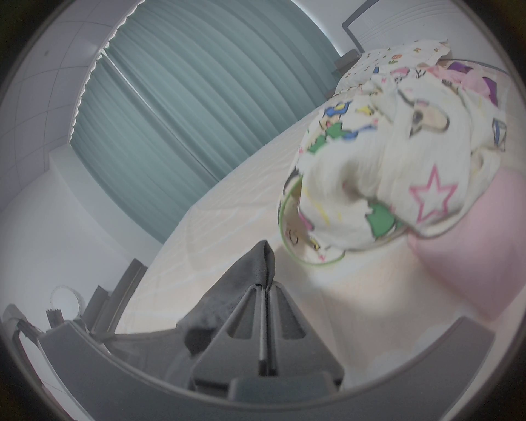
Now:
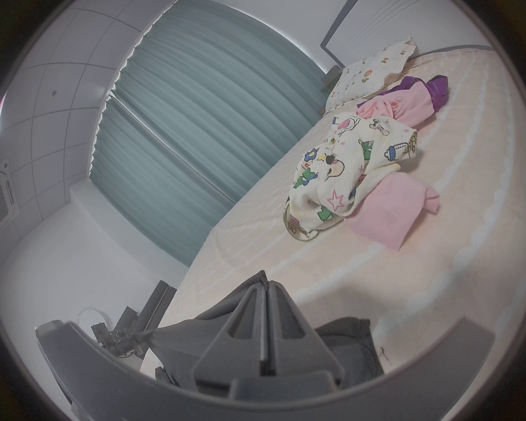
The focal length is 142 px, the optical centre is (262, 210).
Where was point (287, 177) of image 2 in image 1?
[284, 154]
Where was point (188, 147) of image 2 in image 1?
[174, 114]
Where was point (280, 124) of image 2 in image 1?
[281, 100]
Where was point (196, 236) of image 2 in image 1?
[174, 213]
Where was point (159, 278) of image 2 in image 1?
[133, 256]
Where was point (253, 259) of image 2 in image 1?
[220, 266]
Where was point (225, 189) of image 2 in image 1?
[210, 165]
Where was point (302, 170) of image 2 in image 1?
[320, 129]
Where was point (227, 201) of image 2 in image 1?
[211, 178]
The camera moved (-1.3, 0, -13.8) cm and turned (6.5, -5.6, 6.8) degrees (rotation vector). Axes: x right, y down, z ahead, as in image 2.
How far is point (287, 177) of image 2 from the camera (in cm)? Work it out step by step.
Same point in image 1: (284, 154)
Lens distortion: small
Corrected for the turn = (284, 154) rotated by (-6.5, 5.6, -6.8) degrees = (292, 168)
Disparity in y = 168 - 177 = -9 px, too small to triangulate
Depth by eye ≈ 61.4 cm
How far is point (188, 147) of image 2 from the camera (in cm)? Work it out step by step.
Same point in image 1: (174, 114)
Lens distortion: too large to triangulate
Depth by eye ≈ 140.1 cm
